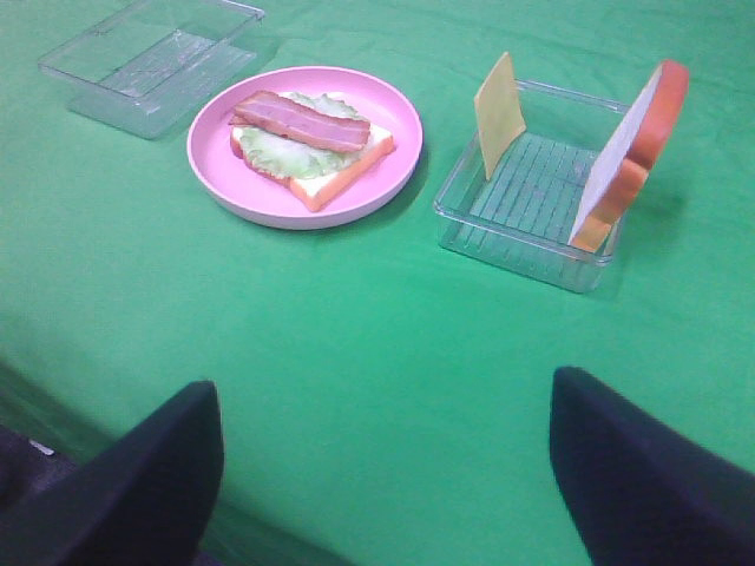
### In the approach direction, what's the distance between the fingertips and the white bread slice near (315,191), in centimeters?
37.4 centimeters.

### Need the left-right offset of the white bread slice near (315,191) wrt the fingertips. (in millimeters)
Left: 43 millimeters.

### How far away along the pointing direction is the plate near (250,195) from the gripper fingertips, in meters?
0.392 meters.

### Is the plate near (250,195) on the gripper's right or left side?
Left.

